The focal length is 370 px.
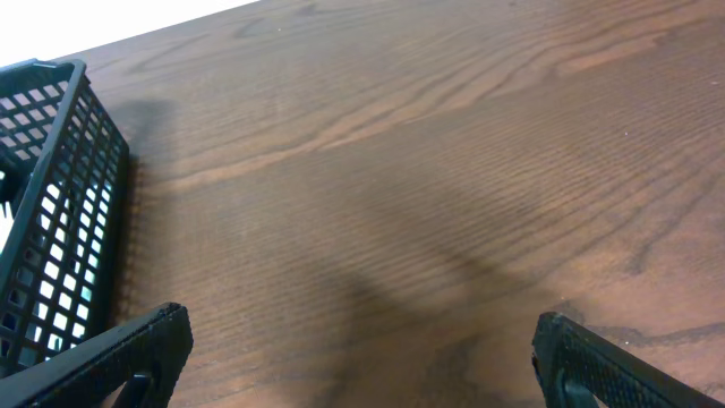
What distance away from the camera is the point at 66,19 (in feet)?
1.548

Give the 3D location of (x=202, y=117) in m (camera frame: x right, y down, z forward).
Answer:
(-0.158, -0.085, 0.368)

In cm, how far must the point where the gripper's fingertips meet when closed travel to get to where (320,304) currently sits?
13.7

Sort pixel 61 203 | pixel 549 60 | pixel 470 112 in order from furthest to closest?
pixel 549 60
pixel 470 112
pixel 61 203

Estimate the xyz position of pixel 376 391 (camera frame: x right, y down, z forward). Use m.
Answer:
(0.009, 0.099, 0.192)

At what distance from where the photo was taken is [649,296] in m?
0.201

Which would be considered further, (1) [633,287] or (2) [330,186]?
(2) [330,186]

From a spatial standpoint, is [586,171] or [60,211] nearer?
[60,211]

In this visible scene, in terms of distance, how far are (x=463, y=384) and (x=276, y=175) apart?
20.3cm

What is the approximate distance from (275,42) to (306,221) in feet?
0.913

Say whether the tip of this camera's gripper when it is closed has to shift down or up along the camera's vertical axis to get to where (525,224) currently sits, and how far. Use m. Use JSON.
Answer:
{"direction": "up", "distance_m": 0.020}

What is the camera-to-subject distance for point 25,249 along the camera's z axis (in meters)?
0.180

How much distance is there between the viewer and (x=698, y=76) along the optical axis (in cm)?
30.2

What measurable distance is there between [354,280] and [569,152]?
18.6cm

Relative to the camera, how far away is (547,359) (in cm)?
9.0

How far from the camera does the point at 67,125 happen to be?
0.242 meters

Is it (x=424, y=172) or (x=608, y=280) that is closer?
(x=608, y=280)

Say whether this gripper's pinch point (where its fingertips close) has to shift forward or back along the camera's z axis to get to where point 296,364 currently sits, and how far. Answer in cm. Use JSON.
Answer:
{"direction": "forward", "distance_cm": 11.1}

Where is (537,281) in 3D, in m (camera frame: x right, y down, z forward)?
(0.105, 0.047, 0.215)

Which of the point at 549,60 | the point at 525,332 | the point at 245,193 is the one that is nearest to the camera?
the point at 525,332

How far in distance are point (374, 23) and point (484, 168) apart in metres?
0.259

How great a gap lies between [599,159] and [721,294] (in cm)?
10.7

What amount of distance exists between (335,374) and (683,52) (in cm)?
39.5

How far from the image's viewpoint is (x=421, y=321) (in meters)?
0.211

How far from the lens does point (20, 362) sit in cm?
16.5

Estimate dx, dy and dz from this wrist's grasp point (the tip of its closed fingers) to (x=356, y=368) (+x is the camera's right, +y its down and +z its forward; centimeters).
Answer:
(-0.1, 5.6, 10.6)

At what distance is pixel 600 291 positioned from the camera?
206 millimetres
